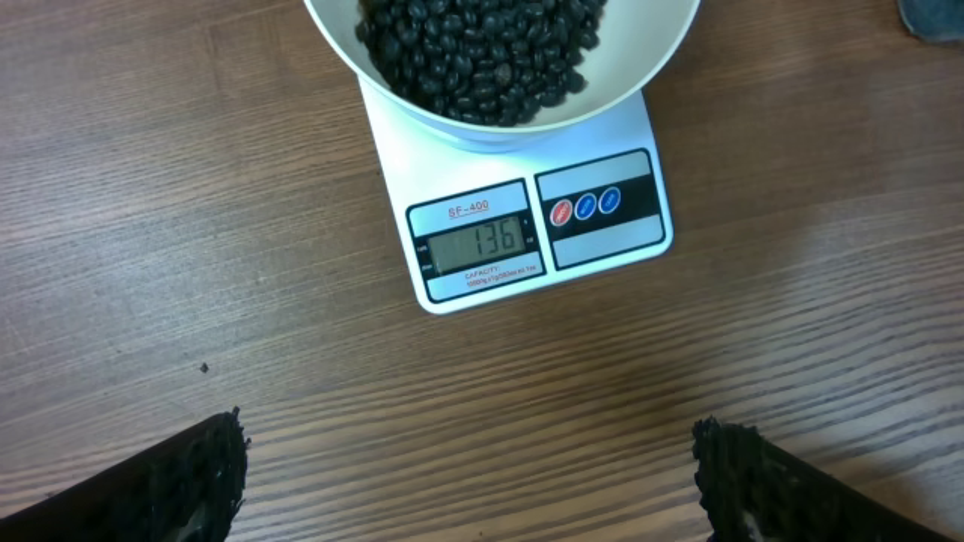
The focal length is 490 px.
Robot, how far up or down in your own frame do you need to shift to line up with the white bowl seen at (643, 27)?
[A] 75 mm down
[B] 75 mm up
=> B
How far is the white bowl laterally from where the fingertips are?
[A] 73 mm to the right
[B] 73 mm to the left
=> A
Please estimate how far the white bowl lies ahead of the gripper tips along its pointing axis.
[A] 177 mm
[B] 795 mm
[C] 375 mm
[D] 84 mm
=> A
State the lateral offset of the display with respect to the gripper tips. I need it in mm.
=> 9 mm to the left.
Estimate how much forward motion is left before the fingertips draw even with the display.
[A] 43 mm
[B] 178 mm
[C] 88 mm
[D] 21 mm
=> B
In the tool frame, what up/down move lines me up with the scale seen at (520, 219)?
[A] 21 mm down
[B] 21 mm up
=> A
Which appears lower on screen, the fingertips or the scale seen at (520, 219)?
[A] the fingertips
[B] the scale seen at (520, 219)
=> A
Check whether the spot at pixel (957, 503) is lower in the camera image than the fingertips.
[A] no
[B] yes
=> B
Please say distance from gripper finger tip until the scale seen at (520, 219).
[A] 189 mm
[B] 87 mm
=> A
